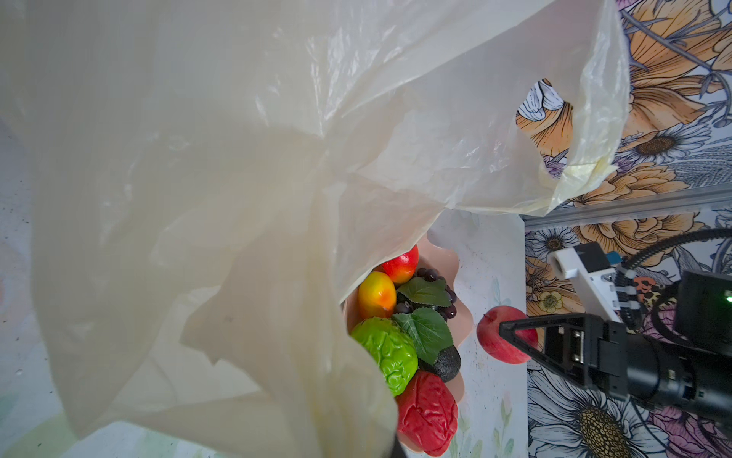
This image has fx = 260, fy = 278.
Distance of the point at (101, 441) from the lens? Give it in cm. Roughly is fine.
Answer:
Depth: 19 centimetres.
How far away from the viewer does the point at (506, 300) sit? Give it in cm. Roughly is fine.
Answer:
It's about 66 centimetres away.
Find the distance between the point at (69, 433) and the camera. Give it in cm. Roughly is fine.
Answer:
18 centimetres from the camera.
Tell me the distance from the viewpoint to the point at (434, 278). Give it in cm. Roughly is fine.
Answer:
Depth: 36 centimetres.
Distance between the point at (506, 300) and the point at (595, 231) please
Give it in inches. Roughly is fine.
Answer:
The distance is about 14 inches.
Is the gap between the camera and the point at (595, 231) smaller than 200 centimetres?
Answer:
Yes
